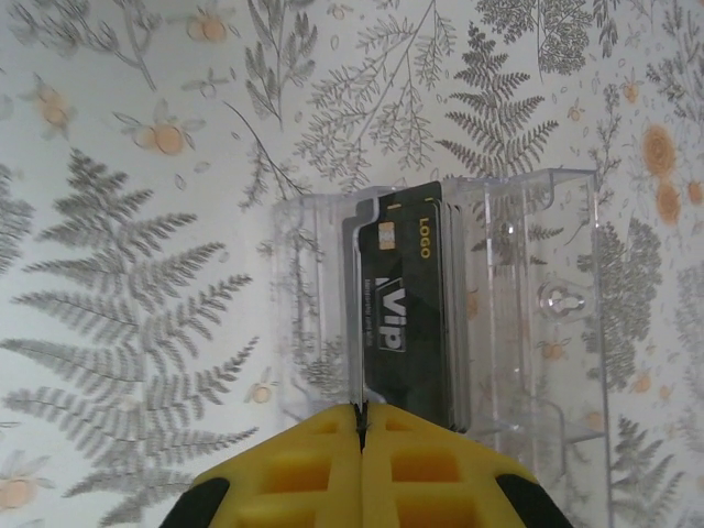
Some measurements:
The picture puts the black card at (402,319) at a depth of 174 mm.
In the comparison between point (323,132) and point (635,419), the closer to the camera is point (323,132).
Looking through the camera, point (650,374) is about 321 mm away.
The distance between the camera and point (58,330) comes out to 173 mm.
Of the pair point (83,112) and point (587,132), the one farther out is point (587,132).
distance from point (58,330) to point (635,419) is roughly 366 mm
The distance between the lens and point (575,207) is 294 mm.
